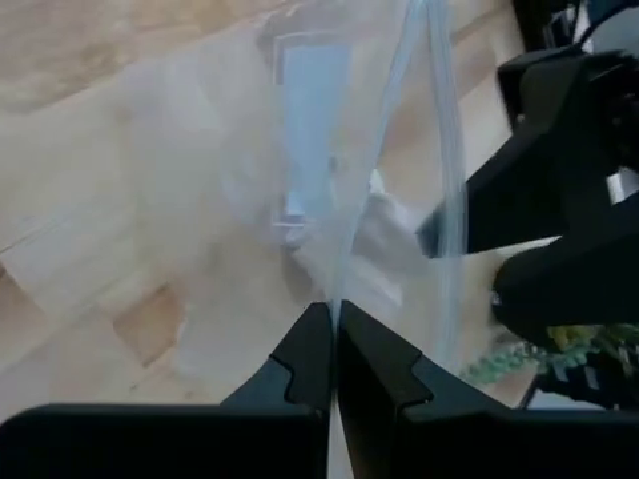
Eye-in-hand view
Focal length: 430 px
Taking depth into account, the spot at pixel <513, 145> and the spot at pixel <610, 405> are 69.1 centimeters apart.
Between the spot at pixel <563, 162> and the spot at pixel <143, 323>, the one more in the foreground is the spot at pixel <563, 162>.
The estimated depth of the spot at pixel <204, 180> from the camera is 23.7 centimeters.
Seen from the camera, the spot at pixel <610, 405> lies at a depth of 66.6 centimeters.
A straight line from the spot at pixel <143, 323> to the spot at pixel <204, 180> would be 8.4 centimeters long.
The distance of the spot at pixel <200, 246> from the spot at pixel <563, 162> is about 17.4 centimeters.
